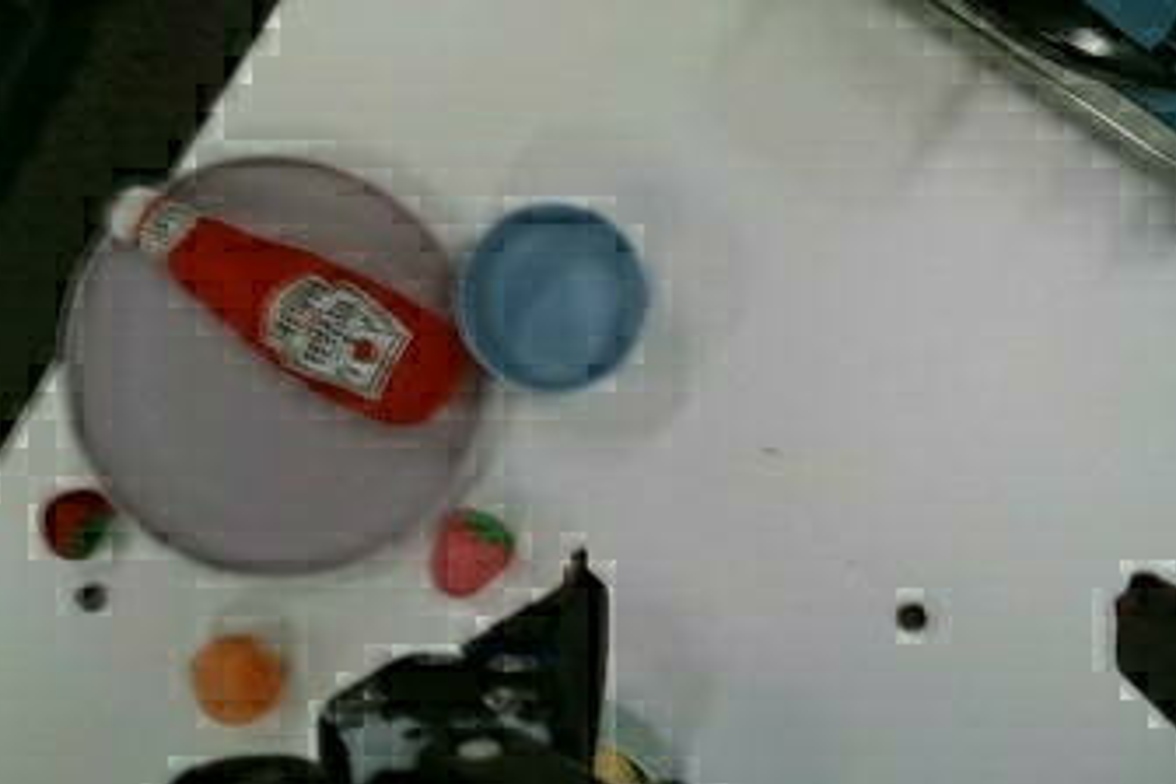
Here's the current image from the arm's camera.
Input: To pick up the red strawberry toy located at (474, 551), how wide is it across? Round it.
Output: 0.05 m
Input: To pick up the red ketchup bottle located at (348, 337), how wide is it across? Round it.
Output: 0.06 m
Input: To pick up the round blue bowl located at (551, 292), how wide is it across? Round it.
Output: 0.10 m
Input: What is the distance between the camera and the red strawberry toy located at (474, 551)? Round it.
Output: 0.60 m
Input: Estimate the physical length of the red ketchup bottle located at (348, 337) from the picture. Round it.
Output: 0.22 m
